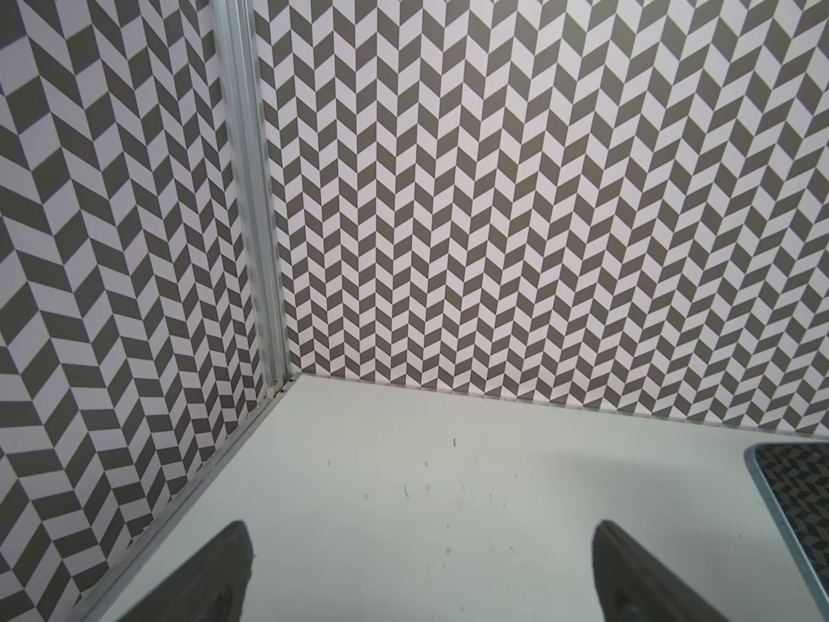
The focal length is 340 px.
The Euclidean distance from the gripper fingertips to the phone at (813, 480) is twenty-six centimetres.
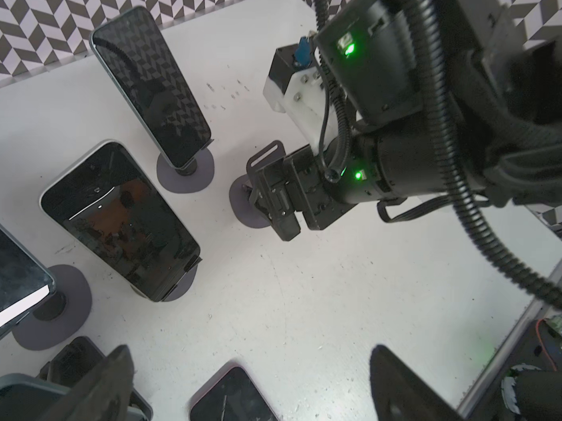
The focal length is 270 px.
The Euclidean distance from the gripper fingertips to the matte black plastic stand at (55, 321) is thirty-one centimetres.
